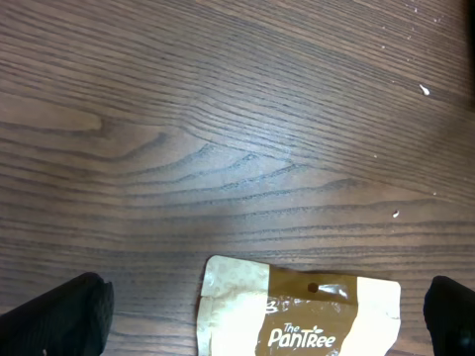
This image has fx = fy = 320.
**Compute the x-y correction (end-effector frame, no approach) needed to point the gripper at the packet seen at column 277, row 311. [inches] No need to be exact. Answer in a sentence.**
To point right at the packet seen at column 277, row 311, I need to shift 0 inches to the right and 4 inches down.

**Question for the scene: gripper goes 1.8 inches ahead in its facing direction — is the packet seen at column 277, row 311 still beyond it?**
Yes

